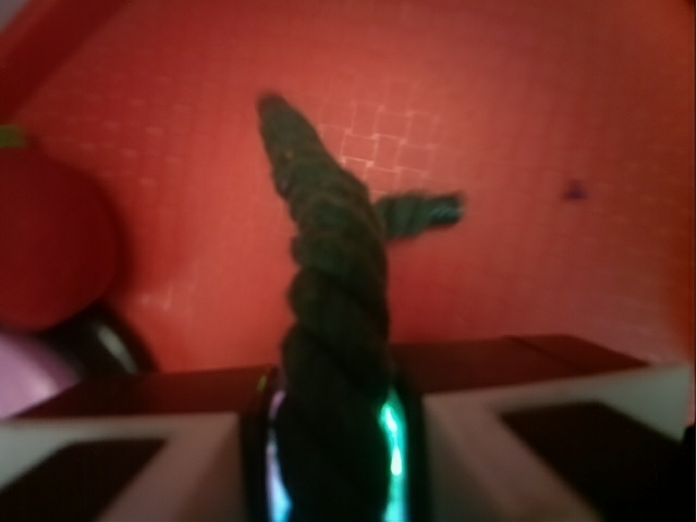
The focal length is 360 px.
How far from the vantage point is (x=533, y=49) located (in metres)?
0.10

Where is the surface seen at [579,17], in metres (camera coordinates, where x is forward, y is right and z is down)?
(0.098, 0.075, -0.075)

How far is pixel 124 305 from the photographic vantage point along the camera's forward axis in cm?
12.1

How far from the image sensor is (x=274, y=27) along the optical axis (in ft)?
0.35

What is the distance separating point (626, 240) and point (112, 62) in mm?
174

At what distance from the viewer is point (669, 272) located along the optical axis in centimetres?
10.3

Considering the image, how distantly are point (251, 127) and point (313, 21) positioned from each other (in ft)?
0.12

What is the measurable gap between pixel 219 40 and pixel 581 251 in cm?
13.0

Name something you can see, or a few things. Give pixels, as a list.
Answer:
- rope toy [327, 326]

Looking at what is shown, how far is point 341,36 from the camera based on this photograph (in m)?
0.11

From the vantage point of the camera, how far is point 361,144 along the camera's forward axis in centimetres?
10.9

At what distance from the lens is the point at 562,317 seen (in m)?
0.11

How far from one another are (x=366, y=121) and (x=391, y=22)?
31 millimetres

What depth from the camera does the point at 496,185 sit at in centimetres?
10.7

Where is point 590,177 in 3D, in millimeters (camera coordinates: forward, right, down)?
(103, 78, -27)
